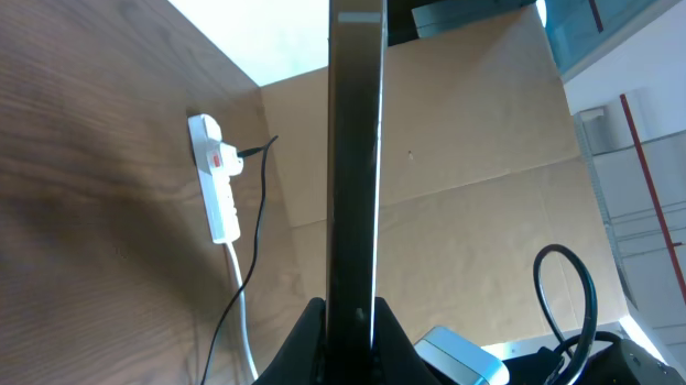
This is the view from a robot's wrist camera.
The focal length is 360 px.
**How far off is the socket located at x=216, y=180 from whoever took this picture? Report lengths in meters. Roughly is fine.**
0.56

**Now find how far pixel x=627, y=288 is from pixel x=625, y=233. Report lengths in meters. Roughly is fine.**
0.41

